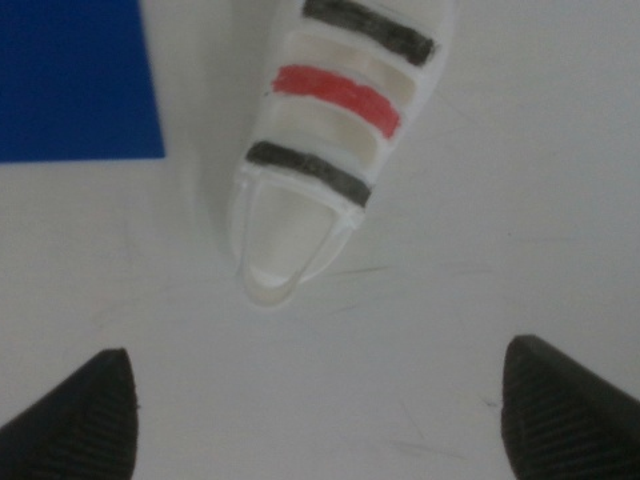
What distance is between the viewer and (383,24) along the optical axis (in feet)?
0.564

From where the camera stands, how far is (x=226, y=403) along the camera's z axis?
0.280m

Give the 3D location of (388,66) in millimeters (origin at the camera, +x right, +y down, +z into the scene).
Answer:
(20, -51, 176)

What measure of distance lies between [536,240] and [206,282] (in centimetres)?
13.3

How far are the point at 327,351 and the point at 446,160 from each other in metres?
0.098

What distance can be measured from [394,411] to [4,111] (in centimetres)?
20.3

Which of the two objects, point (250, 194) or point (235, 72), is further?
point (235, 72)

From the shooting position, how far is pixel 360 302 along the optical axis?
0.252 meters

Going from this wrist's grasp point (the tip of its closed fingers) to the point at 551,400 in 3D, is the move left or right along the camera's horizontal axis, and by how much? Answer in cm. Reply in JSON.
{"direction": "right", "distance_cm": 3.7}

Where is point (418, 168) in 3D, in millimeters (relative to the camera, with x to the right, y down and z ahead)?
(36, -27, 226)

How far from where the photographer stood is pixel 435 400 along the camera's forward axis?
27.0 centimetres

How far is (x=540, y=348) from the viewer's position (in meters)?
0.112

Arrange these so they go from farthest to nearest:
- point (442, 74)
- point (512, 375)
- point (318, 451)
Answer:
point (318, 451) > point (442, 74) > point (512, 375)

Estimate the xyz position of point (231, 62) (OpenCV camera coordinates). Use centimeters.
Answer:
(-3.2, -6.4, 21.5)

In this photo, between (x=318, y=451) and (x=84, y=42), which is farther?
(x=318, y=451)

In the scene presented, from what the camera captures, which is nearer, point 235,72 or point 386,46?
point 386,46

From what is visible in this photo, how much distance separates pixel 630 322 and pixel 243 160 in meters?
0.170

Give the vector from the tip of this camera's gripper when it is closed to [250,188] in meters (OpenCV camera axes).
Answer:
(-0.023, -0.047, 0.070)

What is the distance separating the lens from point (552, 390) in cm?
10.1

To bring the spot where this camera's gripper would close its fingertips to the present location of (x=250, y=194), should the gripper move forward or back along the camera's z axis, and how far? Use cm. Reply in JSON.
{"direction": "forward", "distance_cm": 7.2}

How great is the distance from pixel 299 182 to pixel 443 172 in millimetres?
72

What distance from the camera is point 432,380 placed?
0.265 metres

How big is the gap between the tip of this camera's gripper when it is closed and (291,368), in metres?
0.152

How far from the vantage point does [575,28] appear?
0.660 ft

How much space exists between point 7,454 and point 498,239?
193mm

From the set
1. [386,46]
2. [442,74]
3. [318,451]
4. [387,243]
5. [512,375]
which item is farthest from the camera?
[318,451]

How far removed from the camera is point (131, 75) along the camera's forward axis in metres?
0.218
